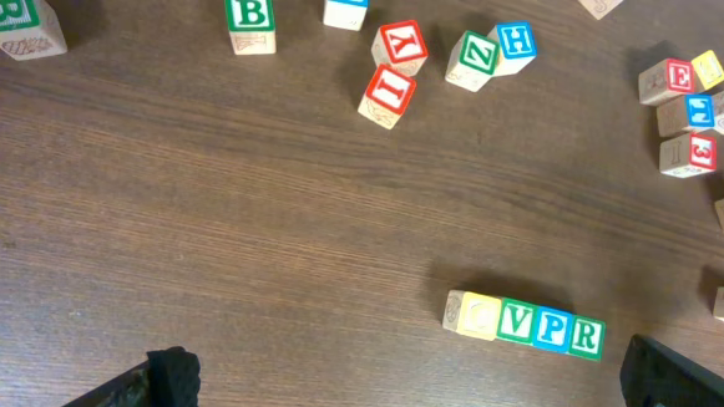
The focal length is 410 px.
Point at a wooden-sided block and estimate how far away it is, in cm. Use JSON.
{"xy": [246, 24], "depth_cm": 27.0}
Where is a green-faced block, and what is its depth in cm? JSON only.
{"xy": [517, 315], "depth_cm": 29.5}
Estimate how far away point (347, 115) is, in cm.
31.2
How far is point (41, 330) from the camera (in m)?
0.248
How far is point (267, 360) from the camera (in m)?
0.279
